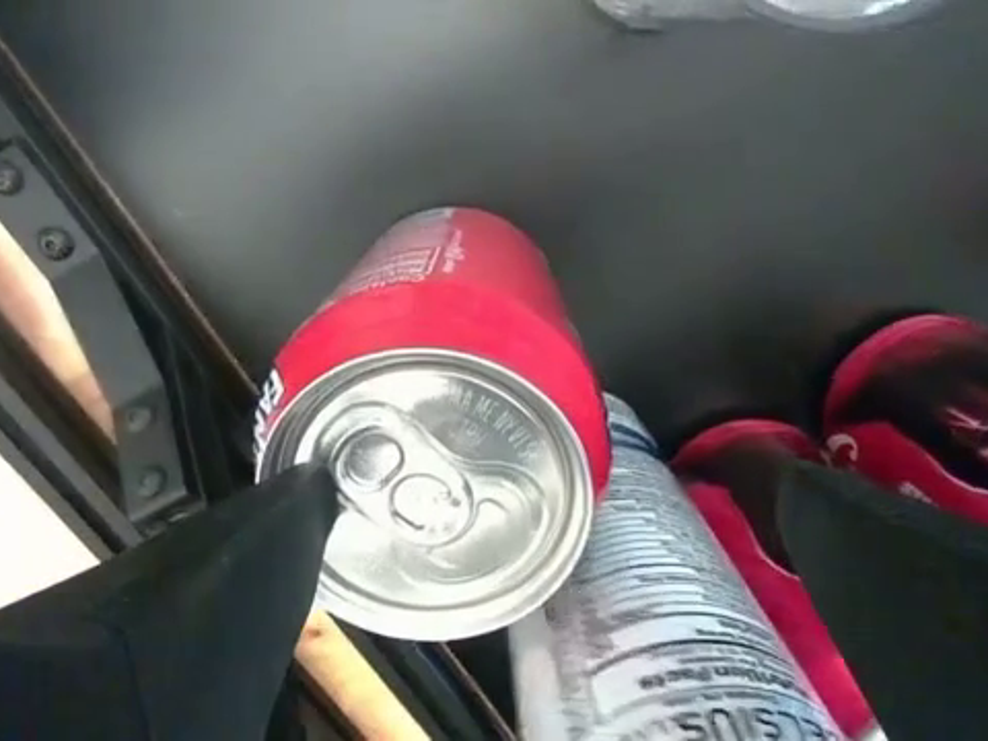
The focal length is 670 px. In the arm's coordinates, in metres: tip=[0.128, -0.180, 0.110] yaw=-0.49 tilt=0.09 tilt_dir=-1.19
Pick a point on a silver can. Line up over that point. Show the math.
Silver can: at (678, 616)
Going straight down, the gripper lands at: (549, 492)
Error right in the image ≈ 0.024 m
Error up in the image ≈ -0.026 m
Image right, in the arm's axes = (cos(yaw), sin(yaw)) = (cos(-0.49), sin(-0.49)) = (0.882, -0.471)
Image up, in the arm's axes = (-sin(yaw), cos(yaw)) = (0.471, 0.882)
Move = error right * image right + error up * image up = 0.024 * (0.882, -0.471) + (-0.026) * (0.471, 0.882) = (0.009, -0.034) m
Target = tip + move = (0.128, -0.180) + (0.009, -0.034) = (0.137, -0.214) m
Distance to move = sqrt(0.009^2 + (-0.034)^2) = 0.035 m
Lined up before the move (within 0.02 m)? 0.035 >= 0.02, so no
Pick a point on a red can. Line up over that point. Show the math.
Red can: at (431, 464)
Going straight down, the gripper lands at: (549, 492)
Error right in the image ≈ -0.019 m
Error up in the image ≈ 0.008 m
Image right, in the arm's axes = (cos(yaw), sin(yaw)) = (cos(-0.49), sin(-0.49)) = (0.882, -0.471)
Image up, in the arm's axes = (-sin(yaw), cos(yaw)) = (0.471, 0.882)
Move = error right * image right + error up * image up = -0.019 * (0.882, -0.471) + 0.008 * (0.471, 0.882) = (-0.013, 0.016) m
Target = tip + move = (0.128, -0.180) + (-0.013, 0.016) = (0.115, -0.164) m
Distance to move = sqrt((-0.013)^2 + 0.016^2) = 0.021 m
Lined up before the move (within 0.02 m)? 0.021 >= 0.02, so no
